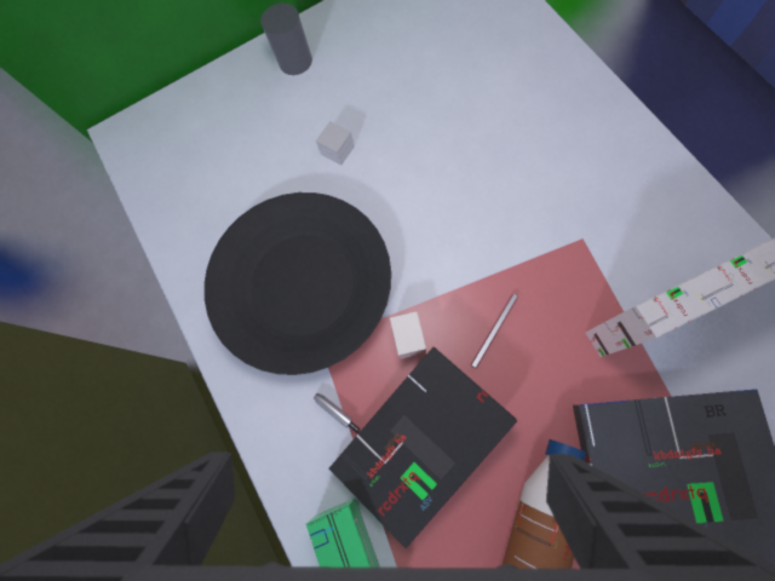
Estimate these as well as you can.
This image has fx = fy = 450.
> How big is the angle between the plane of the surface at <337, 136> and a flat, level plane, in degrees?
1
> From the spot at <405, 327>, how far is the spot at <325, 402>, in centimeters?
10.2
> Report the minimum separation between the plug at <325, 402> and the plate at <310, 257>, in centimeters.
2.4
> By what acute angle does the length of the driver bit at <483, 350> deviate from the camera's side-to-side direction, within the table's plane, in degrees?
57
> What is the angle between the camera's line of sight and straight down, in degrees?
16
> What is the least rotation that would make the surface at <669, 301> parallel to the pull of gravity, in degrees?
90
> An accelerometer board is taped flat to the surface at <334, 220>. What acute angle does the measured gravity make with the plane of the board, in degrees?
60
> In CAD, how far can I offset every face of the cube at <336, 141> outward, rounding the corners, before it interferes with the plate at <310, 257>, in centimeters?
4.8
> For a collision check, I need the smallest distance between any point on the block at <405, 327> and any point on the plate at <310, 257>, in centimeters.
0.8
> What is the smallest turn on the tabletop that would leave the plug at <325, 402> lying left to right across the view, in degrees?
37
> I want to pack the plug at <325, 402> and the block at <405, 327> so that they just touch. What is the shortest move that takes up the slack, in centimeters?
7.1
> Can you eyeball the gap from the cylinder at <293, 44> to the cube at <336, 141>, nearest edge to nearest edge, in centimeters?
9.7
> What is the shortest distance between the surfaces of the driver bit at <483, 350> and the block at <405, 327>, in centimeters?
4.3
